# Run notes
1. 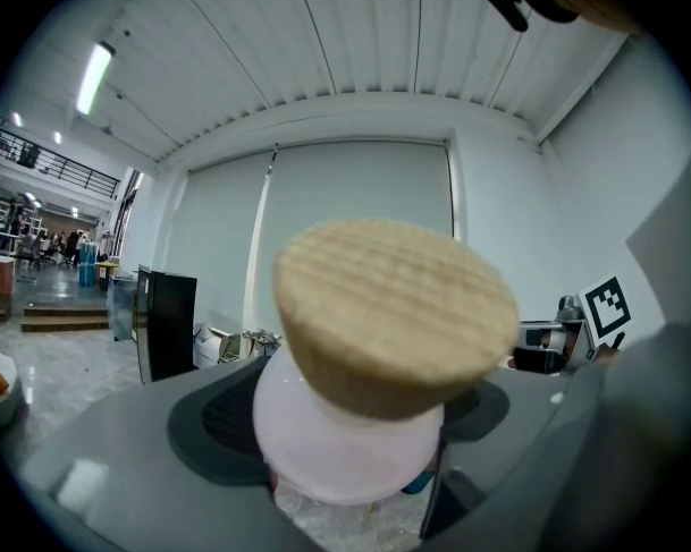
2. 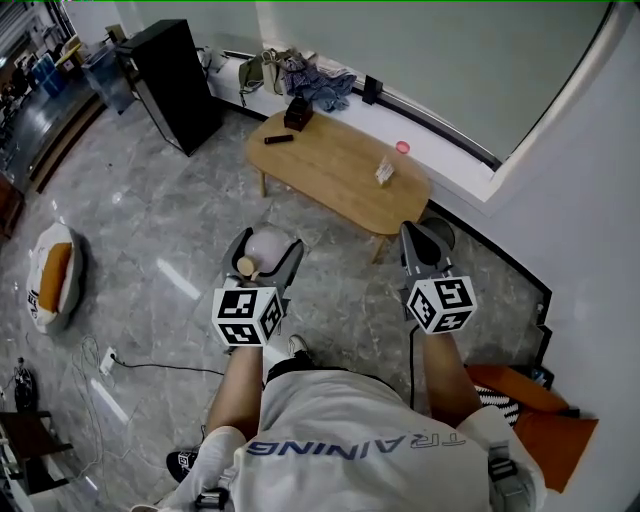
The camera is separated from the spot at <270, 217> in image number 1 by 149 centimetres.
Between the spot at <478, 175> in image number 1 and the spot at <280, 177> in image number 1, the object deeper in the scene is the spot at <280, 177> in image number 1.
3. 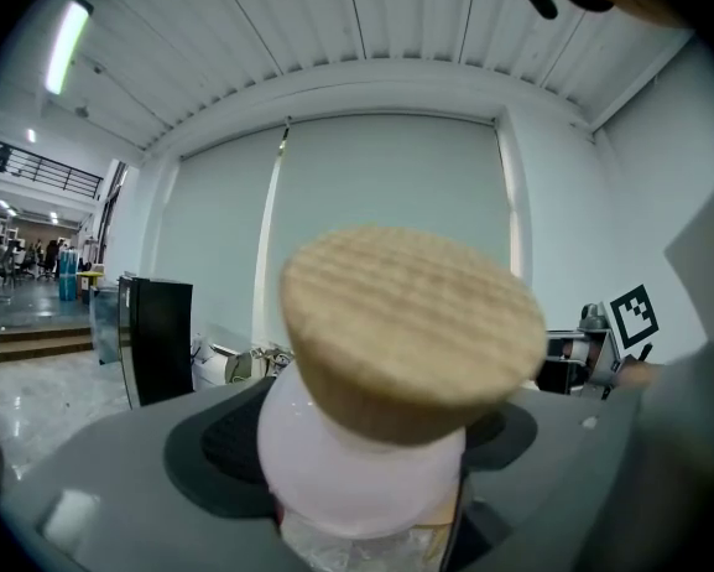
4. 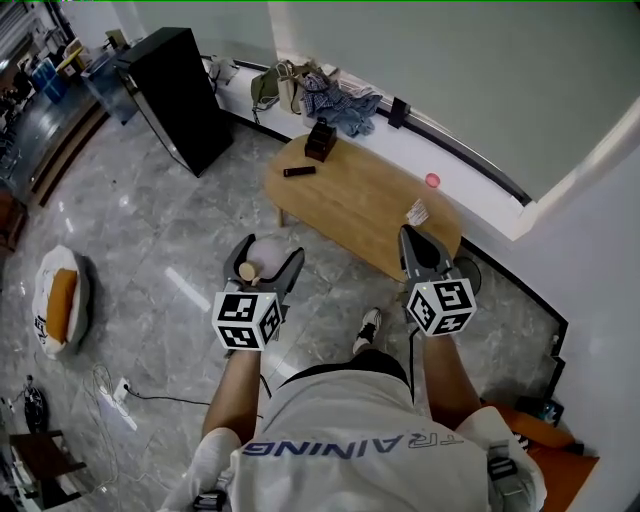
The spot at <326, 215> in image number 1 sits 137 centimetres from the camera.
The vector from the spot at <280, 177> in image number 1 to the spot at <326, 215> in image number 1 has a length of 70 centimetres.
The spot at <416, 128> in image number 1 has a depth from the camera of 116 centimetres.
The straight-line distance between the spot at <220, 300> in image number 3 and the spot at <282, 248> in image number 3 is 75 centimetres.
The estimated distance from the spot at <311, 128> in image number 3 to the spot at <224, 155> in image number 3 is 100 centimetres.
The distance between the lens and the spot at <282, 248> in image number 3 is 127 centimetres.
